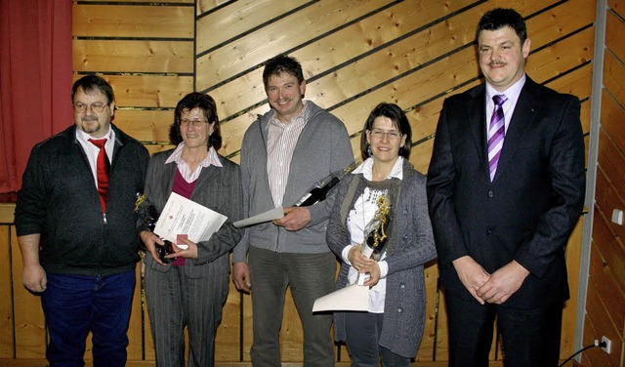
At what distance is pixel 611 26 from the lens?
10.4ft

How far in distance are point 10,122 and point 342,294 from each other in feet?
7.85

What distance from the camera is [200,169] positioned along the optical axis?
267 cm

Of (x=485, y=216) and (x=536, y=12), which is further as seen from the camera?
(x=536, y=12)

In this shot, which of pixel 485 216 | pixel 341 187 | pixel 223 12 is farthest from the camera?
pixel 223 12

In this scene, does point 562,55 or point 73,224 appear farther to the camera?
point 562,55

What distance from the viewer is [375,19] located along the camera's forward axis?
3316mm

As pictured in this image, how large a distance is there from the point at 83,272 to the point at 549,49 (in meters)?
3.01

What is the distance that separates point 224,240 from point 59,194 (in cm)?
83

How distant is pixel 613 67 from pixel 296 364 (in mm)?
2671

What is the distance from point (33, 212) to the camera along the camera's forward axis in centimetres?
259

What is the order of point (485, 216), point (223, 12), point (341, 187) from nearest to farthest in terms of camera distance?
point (485, 216), point (341, 187), point (223, 12)

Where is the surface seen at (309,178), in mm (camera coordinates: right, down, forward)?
(-18, -28, 2762)

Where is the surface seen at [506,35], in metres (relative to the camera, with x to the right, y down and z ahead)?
(0.73, -0.56, 2.00)

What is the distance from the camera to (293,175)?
277cm

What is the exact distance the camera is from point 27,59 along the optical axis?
3.26 m

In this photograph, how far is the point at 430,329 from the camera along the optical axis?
11.4 feet

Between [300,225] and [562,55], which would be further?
[562,55]

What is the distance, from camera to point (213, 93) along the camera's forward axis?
3338 millimetres

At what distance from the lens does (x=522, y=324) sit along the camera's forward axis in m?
2.04

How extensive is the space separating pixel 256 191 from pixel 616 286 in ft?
6.83

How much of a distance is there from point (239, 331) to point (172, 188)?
1.28 metres

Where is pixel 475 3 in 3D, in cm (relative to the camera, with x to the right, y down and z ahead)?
(101, -112, 331)
